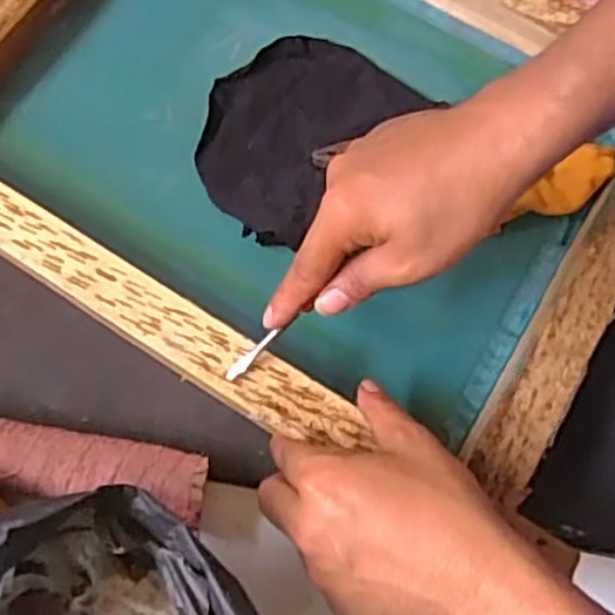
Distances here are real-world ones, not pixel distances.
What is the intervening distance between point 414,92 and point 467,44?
0.189ft

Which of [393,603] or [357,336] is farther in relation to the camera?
[357,336]

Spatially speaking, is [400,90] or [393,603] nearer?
[393,603]

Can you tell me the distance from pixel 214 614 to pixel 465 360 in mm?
236

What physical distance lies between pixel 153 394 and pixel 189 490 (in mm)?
71

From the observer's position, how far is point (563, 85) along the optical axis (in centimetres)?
36.2

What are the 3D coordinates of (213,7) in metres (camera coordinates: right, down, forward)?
(-0.074, -0.234, 0.572)

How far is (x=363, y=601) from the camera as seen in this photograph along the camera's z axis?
1.264ft

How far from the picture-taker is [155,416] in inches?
19.09

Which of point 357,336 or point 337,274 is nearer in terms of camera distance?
point 337,274

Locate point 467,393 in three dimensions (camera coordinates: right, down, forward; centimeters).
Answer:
(10.0, 5.3, 50.8)

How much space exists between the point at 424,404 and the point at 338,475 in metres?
0.135

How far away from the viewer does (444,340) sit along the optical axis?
1.687 ft

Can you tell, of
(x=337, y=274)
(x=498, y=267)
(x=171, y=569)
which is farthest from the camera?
(x=498, y=267)

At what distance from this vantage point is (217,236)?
1.676 feet

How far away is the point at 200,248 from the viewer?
20.07 inches

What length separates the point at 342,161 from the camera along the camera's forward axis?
40.4 centimetres

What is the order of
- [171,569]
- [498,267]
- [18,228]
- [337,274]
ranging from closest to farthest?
[171,569], [337,274], [18,228], [498,267]

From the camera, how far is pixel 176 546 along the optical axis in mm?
361

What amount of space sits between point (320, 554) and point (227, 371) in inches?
4.72

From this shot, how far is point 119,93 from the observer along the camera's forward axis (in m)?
0.538

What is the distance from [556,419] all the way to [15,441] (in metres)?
0.316

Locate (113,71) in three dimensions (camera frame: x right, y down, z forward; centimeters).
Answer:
(-14.5, -17.6, 54.4)
